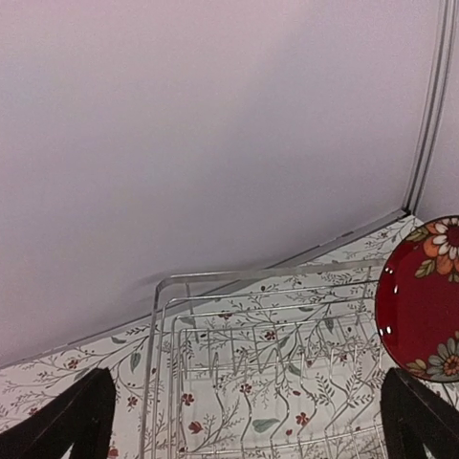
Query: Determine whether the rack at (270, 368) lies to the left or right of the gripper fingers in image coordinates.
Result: right
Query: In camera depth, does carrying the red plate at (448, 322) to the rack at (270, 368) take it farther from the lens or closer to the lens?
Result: farther
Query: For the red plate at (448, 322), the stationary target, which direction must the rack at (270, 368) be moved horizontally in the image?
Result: right
